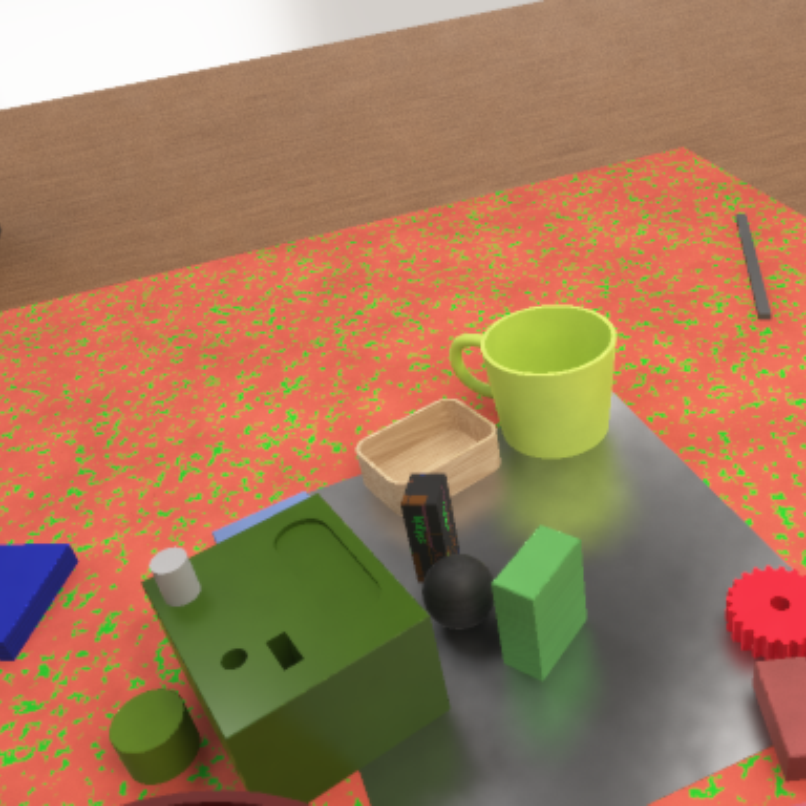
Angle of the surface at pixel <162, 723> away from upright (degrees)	89
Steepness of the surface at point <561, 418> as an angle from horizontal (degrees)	84
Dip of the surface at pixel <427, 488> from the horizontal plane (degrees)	1
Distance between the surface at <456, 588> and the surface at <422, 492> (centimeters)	6.2
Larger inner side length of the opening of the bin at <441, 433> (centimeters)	8.4
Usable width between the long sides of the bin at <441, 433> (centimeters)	6.1
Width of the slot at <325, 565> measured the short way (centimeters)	3.1
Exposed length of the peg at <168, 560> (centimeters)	2.4
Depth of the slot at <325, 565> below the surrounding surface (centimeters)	0.4
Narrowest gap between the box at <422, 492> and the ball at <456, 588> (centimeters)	0.7
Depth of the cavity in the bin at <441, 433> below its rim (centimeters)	2.7
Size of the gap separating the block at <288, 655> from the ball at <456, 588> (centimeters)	2.0
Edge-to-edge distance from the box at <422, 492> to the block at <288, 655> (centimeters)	3.5
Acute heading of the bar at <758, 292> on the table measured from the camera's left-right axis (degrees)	78
